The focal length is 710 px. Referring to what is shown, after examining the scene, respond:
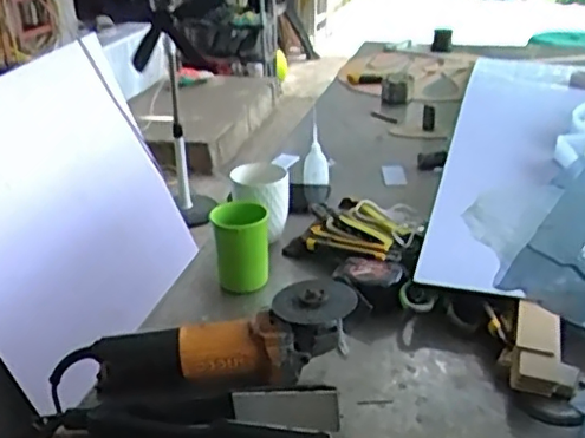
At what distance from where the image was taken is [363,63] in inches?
70.37

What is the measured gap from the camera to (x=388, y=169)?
1.258 meters

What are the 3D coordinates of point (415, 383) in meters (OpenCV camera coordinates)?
(0.131, 0.176, 0.761)

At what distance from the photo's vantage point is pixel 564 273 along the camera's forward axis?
65.3 cm

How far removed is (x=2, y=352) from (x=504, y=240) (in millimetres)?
1081

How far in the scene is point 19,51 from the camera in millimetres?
2462

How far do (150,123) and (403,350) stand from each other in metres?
2.141

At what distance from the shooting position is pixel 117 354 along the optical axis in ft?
2.419

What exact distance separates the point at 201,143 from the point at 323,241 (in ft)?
6.629

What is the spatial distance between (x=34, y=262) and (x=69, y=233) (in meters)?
0.153

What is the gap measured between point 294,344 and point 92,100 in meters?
1.366

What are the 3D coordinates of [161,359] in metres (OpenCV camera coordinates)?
(-0.137, 0.147, 0.733)

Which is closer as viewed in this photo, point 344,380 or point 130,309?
point 344,380

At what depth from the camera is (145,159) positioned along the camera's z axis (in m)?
1.980

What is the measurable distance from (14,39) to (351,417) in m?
2.200

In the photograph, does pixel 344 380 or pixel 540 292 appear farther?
pixel 344 380

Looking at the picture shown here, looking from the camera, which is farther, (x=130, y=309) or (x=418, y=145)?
(x=130, y=309)

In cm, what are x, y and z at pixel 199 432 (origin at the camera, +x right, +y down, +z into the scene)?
(-8.5, 19.4, 63.8)

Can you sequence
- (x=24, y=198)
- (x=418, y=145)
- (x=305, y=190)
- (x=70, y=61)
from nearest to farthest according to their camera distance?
(x=305, y=190) → (x=418, y=145) → (x=24, y=198) → (x=70, y=61)

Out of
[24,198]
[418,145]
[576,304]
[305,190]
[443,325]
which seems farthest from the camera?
[24,198]

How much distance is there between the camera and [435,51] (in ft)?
6.057

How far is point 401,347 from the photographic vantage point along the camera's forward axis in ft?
2.686

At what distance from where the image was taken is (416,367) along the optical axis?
78.4 centimetres
